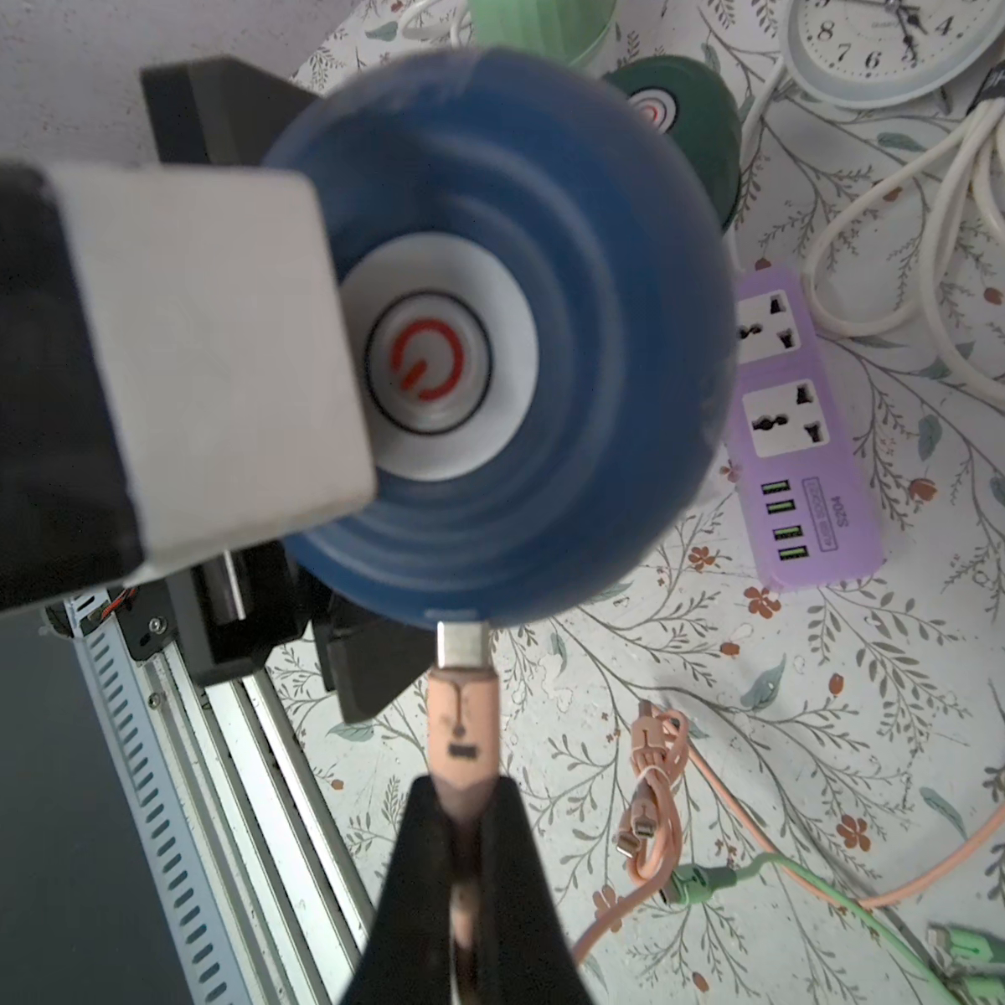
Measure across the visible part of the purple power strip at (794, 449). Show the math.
Real size ≈ 15.7 cm
Endpoints: (752, 274), (826, 583)
Size in the image = √((826 - 752)² + (583 - 274)²) = 318 px
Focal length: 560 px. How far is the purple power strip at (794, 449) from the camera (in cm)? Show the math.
Depth = focal length × real size / size in the image = 560 × 15.7 / 318 = 27.6 cm
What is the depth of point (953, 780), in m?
0.259
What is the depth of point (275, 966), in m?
0.341
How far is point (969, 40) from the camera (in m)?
0.284
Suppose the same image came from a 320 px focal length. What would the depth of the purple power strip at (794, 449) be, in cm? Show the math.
Depth = focal length × real size / size in the image = 320 × 15.7 / 318 = 15.8 cm
